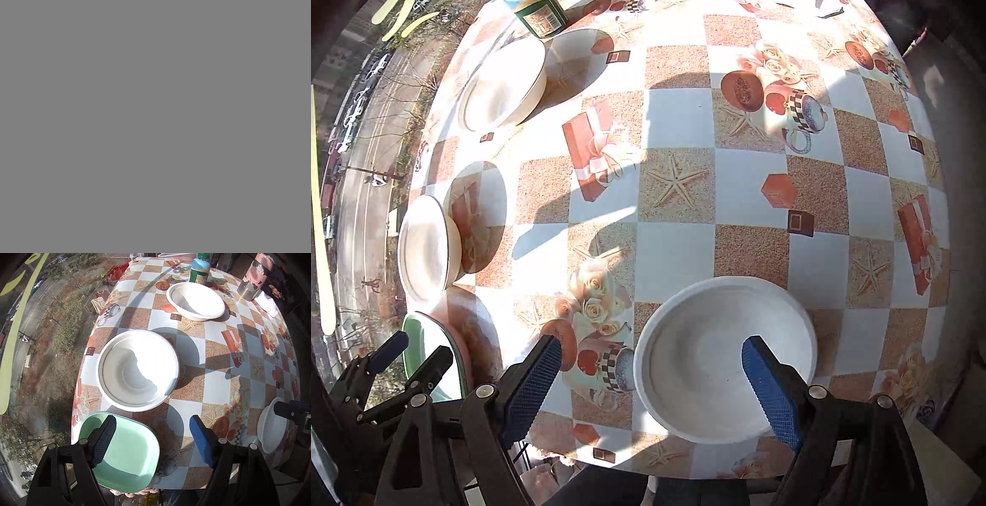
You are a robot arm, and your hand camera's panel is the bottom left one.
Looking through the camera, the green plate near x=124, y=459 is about 199 millimeters away.
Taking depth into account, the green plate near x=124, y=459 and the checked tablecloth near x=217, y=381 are 245 millimeters apart.
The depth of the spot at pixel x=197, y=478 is 191 millimeters.
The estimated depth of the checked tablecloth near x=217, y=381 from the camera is 223 millimeters.
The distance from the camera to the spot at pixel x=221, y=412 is 214 millimeters.
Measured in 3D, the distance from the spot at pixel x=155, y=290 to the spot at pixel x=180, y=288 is 75 millimeters.
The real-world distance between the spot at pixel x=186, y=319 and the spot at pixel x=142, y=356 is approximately 140 millimeters.
